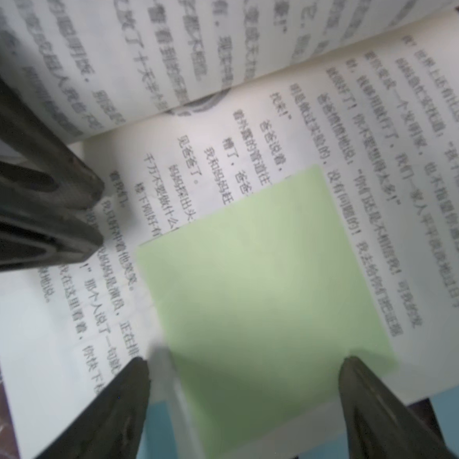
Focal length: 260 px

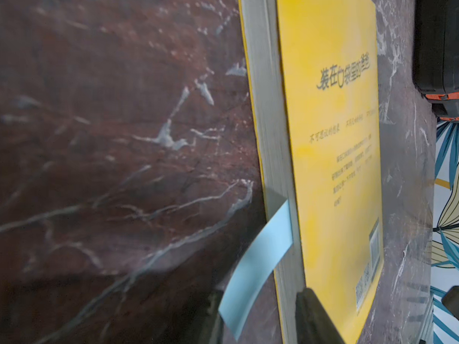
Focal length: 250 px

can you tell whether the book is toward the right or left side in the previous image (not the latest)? Right.
